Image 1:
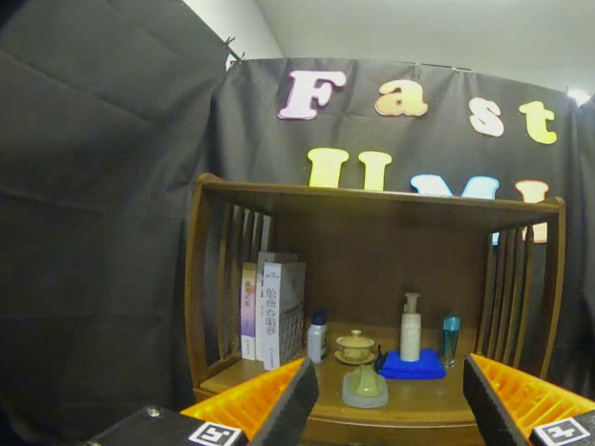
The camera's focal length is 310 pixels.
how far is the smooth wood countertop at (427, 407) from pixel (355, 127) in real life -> 1.162 m.
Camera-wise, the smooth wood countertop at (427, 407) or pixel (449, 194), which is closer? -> The smooth wood countertop at (427, 407).
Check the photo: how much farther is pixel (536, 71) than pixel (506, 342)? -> 1.272 m.
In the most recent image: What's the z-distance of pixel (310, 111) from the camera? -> 1.311 m.
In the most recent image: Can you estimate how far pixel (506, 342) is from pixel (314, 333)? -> 0.376 m.
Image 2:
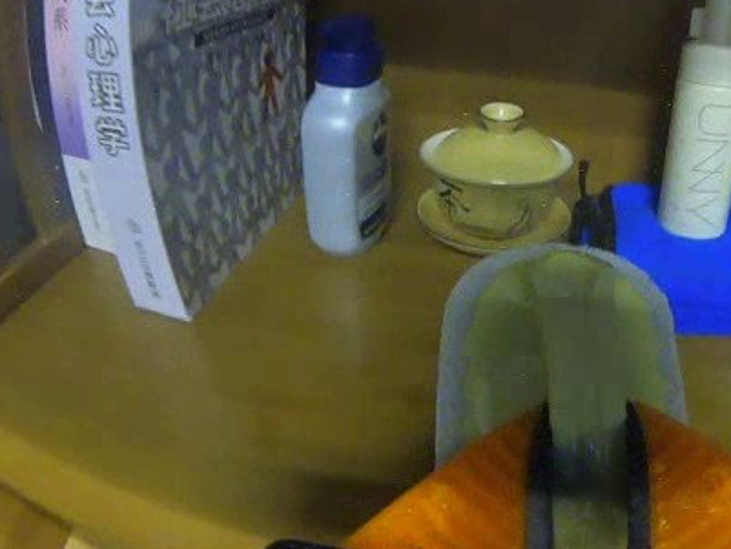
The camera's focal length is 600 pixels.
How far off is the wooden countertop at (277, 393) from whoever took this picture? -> 0.244 m.
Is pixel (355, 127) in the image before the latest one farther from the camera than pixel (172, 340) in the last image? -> Yes.
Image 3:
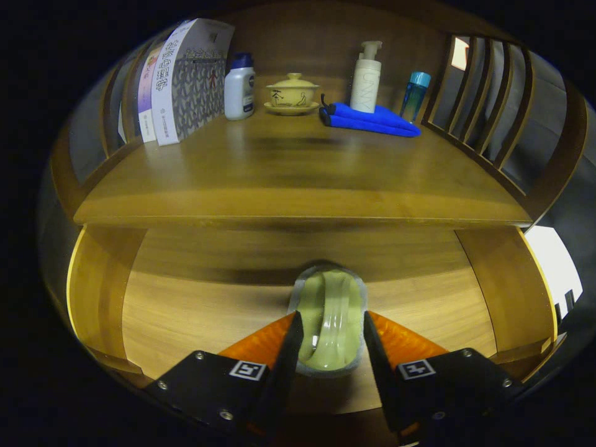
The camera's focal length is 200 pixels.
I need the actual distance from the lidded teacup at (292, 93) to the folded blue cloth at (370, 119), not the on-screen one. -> 0.115 m.
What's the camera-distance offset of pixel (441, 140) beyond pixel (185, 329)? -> 0.106 m.
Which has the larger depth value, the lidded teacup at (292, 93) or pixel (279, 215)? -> The lidded teacup at (292, 93).
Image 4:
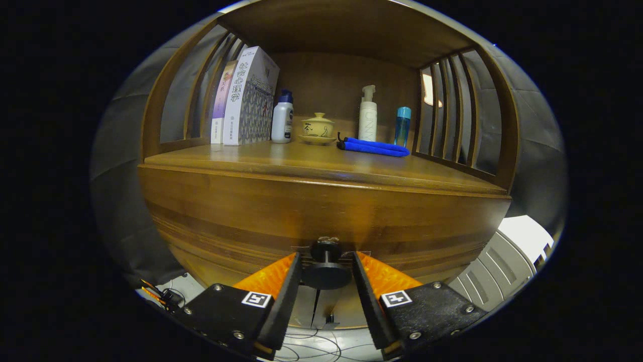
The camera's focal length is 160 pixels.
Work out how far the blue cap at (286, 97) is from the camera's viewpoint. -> 0.289 m.
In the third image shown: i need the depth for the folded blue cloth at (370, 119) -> 0.225 m.
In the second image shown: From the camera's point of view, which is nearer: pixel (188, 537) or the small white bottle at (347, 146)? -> Pixel (188, 537).
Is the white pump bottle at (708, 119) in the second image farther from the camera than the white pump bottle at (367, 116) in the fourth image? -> No.
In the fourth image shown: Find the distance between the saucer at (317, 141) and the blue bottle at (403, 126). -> 0.209 m.
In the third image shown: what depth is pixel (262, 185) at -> 0.135 m.
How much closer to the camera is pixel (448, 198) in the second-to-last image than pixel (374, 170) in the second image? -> 0.166 m.
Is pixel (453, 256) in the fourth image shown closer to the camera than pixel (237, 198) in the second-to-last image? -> No.
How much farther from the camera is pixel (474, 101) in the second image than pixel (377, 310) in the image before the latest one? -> 0.197 m.
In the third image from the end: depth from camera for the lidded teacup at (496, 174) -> 0.277 m.
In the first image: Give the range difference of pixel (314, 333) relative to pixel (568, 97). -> -0.469 m.
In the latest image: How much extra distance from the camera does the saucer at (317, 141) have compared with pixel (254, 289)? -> 0.256 m.
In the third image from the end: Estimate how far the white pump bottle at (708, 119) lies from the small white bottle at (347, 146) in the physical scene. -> 0.187 m.
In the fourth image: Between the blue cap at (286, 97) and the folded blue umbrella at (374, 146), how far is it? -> 0.215 m.
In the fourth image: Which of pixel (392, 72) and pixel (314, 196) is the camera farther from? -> Pixel (392, 72).
